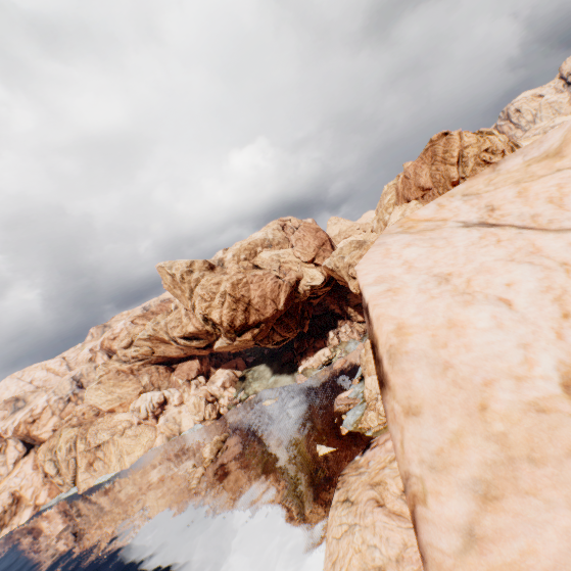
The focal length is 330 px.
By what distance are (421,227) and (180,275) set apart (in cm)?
7838

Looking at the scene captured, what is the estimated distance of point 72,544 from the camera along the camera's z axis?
66642 mm

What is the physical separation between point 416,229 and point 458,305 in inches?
114

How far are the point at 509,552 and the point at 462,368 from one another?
1.93 metres

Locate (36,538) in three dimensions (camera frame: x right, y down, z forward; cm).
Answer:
(-5524, 5617, 7807)

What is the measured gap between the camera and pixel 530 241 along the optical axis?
5856 mm

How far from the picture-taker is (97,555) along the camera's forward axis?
58.5 m

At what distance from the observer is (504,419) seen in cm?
391

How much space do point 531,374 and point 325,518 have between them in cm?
4469

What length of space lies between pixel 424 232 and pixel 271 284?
70581 millimetres

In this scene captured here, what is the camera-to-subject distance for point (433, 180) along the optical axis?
61.4m

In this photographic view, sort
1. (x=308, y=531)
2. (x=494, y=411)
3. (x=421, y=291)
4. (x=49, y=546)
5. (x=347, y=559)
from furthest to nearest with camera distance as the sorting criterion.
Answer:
(x=49, y=546), (x=308, y=531), (x=347, y=559), (x=421, y=291), (x=494, y=411)

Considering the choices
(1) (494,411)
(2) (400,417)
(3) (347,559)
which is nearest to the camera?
(1) (494,411)

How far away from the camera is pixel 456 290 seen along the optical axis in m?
5.42

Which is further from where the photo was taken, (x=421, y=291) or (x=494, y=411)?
(x=421, y=291)

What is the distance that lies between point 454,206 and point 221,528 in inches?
2204

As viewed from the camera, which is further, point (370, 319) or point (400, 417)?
point (370, 319)

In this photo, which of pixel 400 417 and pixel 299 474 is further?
pixel 299 474

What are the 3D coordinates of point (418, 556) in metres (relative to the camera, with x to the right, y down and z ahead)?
(5.71, 11.53, 14.24)

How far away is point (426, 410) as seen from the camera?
4364 millimetres

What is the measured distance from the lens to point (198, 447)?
266 feet

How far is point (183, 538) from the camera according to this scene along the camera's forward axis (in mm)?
50608

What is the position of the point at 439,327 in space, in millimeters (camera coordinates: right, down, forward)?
(2398, 640, 4988)
